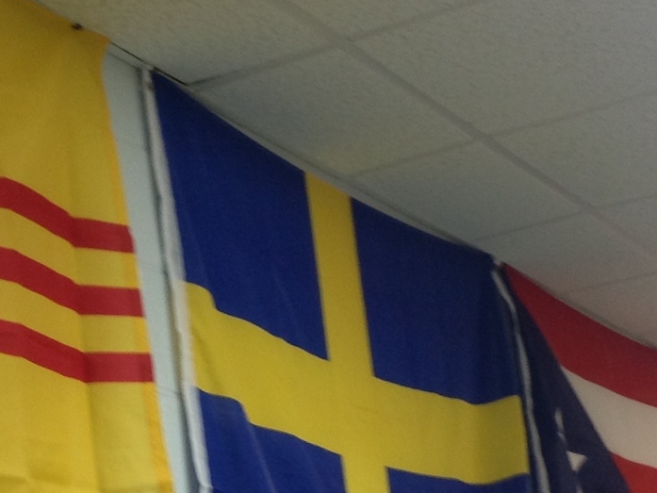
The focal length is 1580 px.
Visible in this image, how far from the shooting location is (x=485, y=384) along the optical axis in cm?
395

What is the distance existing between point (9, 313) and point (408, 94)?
1.09 meters

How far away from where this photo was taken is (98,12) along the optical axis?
2.70 metres

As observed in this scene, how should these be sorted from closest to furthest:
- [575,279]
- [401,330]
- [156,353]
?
1. [156,353]
2. [401,330]
3. [575,279]

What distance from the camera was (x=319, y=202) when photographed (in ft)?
11.3

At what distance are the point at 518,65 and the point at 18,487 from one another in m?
1.32

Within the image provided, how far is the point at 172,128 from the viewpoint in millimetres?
2957

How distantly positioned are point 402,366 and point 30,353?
136 centimetres

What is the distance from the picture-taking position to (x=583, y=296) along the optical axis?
4.59 m

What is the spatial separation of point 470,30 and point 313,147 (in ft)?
1.94

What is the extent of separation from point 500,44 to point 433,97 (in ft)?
0.85

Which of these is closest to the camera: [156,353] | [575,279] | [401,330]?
[156,353]

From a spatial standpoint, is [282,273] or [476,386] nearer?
[282,273]

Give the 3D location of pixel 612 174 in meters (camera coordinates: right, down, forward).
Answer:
(0.64, -0.16, 3.66)

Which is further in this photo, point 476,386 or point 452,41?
point 476,386

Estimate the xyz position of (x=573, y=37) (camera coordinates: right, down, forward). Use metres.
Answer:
(0.44, -0.38, 2.94)

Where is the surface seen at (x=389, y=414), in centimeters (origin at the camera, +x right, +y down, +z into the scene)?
(13, 37, 346)

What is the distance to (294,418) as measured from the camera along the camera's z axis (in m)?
3.07

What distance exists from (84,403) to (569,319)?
7.75ft

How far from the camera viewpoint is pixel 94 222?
2.62 metres

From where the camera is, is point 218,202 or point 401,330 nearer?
point 218,202

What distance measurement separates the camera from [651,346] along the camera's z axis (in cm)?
513

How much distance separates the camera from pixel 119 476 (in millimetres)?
2464
